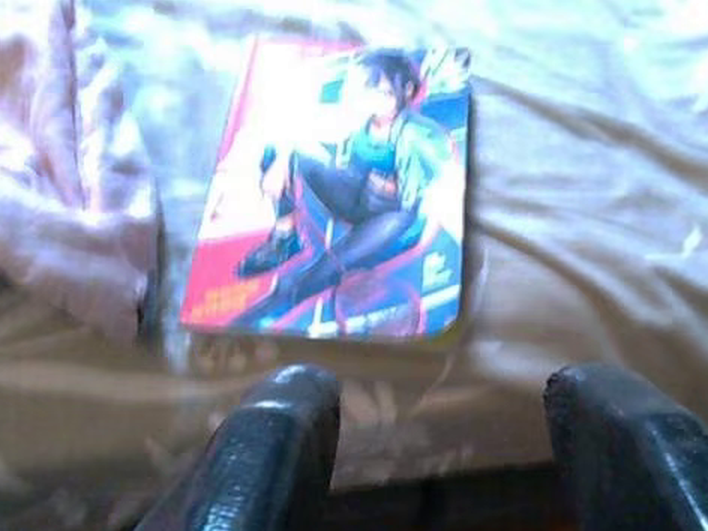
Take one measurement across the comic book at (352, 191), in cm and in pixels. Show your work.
True span ≈ 14.5 cm
Opposite edges: (210, 185), (464, 197)
Span in pixels = √((464 - 210)² + (197 - 185)²) = 254 px
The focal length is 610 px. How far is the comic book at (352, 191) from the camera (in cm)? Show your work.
Depth = focal length · true span / span in pixels = 610 · 14.5 / 254 = 34.8 cm
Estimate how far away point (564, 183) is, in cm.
37.6
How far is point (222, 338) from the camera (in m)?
0.319
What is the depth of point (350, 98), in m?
0.375
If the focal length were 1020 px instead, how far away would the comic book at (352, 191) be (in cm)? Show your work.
Depth = focal length · true span / span in pixels = 1020 · 14.5 / 254 = 58.2 cm
